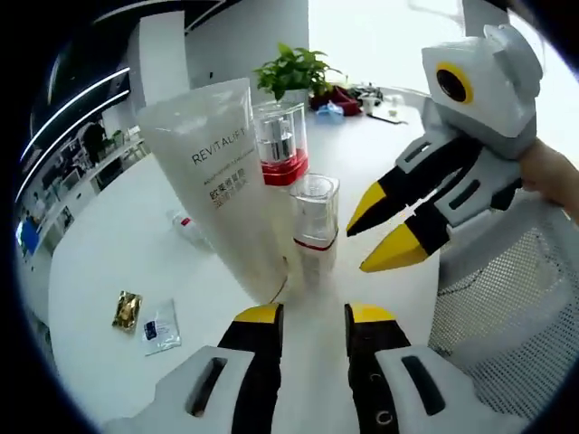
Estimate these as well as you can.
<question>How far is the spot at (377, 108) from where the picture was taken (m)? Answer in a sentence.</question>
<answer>The spot at (377, 108) sits 0.951 m from the camera.</answer>
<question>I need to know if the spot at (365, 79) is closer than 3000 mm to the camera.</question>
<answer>Yep</answer>
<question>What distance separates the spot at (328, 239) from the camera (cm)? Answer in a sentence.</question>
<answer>From the lens, the spot at (328, 239) is about 12.7 cm away.</answer>
